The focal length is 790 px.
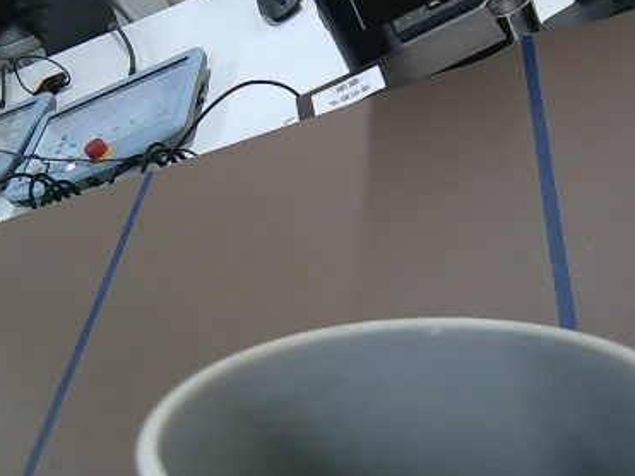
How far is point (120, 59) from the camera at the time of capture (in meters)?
1.397

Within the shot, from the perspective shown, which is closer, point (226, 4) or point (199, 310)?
point (199, 310)

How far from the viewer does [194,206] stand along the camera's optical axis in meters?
0.746

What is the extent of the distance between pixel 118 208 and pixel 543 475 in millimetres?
716

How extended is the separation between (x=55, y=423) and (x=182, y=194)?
0.251 metres

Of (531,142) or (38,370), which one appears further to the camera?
(38,370)

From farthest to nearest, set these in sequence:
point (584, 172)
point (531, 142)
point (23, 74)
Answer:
point (23, 74)
point (531, 142)
point (584, 172)

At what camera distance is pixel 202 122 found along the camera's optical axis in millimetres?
1094

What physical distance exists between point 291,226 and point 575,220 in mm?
237

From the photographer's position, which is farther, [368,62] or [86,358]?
[368,62]

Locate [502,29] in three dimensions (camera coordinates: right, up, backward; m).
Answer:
(0.197, 0.222, -0.841)

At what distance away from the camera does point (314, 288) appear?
1.933ft

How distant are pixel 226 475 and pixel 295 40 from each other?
1.064 m

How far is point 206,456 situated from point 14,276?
0.736 meters

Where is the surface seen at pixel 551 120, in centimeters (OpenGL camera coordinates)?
(18.0, 9.0, -60.0)

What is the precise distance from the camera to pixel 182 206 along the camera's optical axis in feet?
2.479

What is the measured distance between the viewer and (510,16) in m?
0.834

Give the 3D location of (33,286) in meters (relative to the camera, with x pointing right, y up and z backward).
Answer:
(-0.271, -0.047, -0.775)

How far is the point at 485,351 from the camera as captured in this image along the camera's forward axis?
13.8 cm

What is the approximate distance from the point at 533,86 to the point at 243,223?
0.268 metres

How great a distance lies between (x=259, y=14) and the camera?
127.0 centimetres

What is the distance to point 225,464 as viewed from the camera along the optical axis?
0.134 metres

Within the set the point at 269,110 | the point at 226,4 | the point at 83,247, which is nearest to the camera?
the point at 83,247
